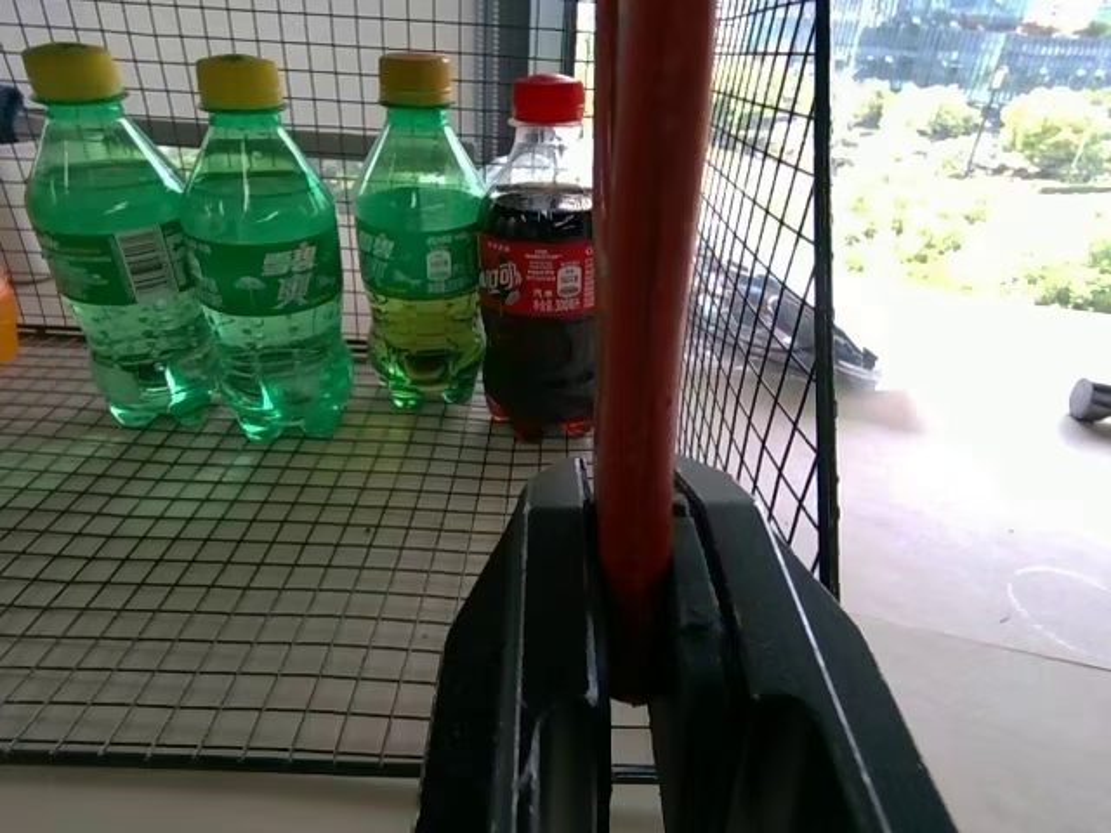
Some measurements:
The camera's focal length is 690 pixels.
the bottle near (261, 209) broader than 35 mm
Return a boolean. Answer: true
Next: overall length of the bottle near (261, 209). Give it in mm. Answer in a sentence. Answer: A ruler laid along the bottle near (261, 209) would read about 157 mm.
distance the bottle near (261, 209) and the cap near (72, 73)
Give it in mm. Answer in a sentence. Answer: A straight line from the bottle near (261, 209) to the cap near (72, 73) would be 87 mm long.
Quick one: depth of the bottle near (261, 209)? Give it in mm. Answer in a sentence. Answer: In camera coordinates, the bottle near (261, 209) has a depth of 272 mm.
